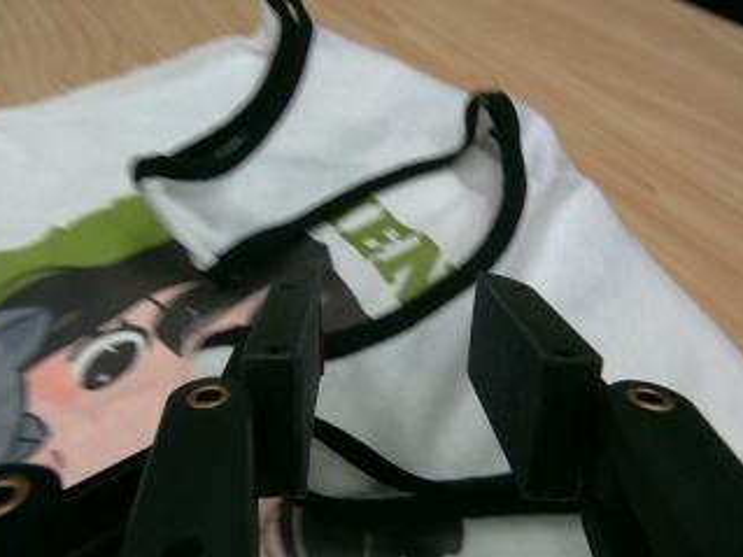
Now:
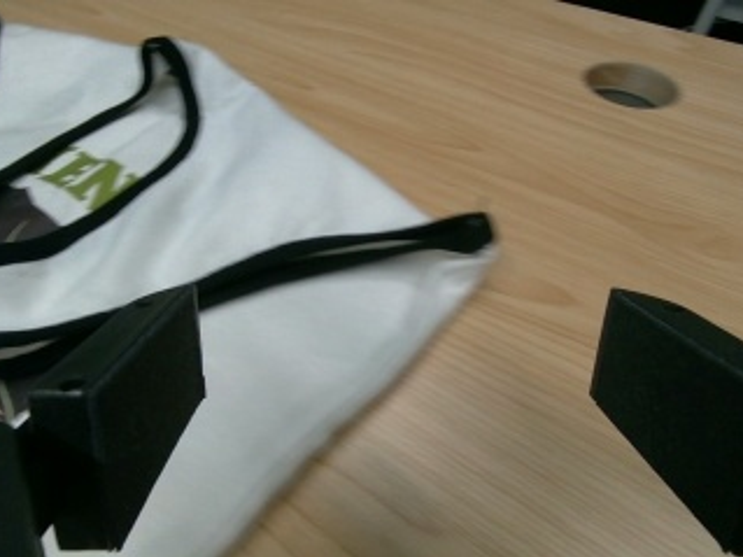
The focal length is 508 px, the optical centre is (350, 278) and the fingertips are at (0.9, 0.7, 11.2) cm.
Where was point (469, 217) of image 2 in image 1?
out of view
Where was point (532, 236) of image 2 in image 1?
out of view
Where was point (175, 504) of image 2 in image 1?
out of view
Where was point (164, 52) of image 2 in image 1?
[492, 110]
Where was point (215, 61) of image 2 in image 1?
[547, 134]
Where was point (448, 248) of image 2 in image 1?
out of view
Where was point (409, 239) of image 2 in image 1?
out of view
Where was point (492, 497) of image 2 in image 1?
out of view
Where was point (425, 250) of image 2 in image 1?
out of view
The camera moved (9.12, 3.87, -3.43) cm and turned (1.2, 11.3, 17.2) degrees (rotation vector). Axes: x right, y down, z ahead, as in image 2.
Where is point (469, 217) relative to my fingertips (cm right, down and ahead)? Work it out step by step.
Same point in image 1: out of view, so can't triangulate
Depth ≈ 17.8 cm
Right of the camera = (x - centre x) * depth / focal length = (469 - 350) * 17.8 / 508 = 4.2 cm
Down from the camera = (y - centre y) * depth / focal length = (217 - 278) * 17.8 / 508 = -2.1 cm
Offset = (right, down, depth) - fingertips = (4.2, -2.1, 17.8) - (0.9, 0.7, 11.2) = (3.3, -2.8, 6.6) cm
Would closing now pinch that exact spot? no
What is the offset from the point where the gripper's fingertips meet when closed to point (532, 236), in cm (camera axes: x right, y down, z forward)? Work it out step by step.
Same point in image 1: out of view, so can't triangulate
Depth ≈ 20.0 cm
Right of the camera = (x - centre x) * depth / focal length = (532 - 350) * 20.0 / 508 = 7.2 cm
Down from the camera = (y - centre y) * depth / focal length = (236 - 278) * 20.0 / 508 = -1.7 cm
Offset = (right, down, depth) - fingertips = (7.2, -1.7, 20.0) - (0.9, 0.7, 11.2) = (6.3, -2.4, 8.8) cm
Would closing now pinch that exact spot? no
